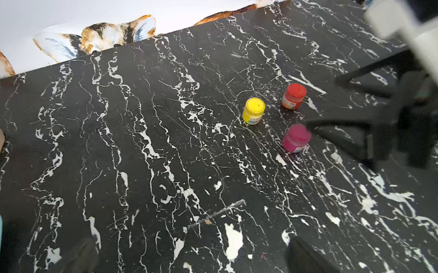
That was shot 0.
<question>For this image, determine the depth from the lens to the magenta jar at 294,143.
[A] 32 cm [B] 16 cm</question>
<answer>A</answer>
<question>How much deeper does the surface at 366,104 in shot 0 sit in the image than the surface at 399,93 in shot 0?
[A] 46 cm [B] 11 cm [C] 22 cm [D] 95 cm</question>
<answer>C</answer>
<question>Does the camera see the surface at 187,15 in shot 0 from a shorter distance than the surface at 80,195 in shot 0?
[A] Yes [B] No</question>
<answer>B</answer>
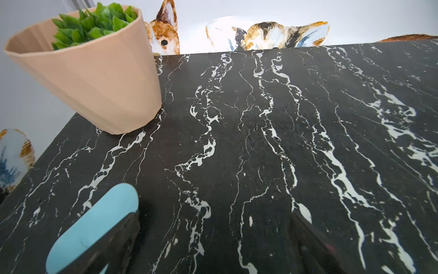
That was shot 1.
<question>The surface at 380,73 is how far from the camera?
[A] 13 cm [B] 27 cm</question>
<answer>B</answer>
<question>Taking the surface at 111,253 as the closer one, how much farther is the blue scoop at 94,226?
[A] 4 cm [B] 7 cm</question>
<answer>B</answer>
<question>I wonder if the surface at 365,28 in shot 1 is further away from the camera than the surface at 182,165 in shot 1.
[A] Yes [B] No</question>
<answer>A</answer>
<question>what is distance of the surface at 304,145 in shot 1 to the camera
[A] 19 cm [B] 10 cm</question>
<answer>A</answer>
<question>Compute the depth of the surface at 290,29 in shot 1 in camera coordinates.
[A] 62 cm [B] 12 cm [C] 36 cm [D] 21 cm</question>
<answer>C</answer>
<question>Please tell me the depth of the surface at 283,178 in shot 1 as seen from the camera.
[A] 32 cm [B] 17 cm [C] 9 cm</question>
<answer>B</answer>
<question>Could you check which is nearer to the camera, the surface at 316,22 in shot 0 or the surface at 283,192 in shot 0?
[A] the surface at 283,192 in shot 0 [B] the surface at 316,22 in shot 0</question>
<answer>A</answer>
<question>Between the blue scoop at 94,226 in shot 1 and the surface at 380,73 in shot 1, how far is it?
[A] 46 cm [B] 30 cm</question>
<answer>A</answer>
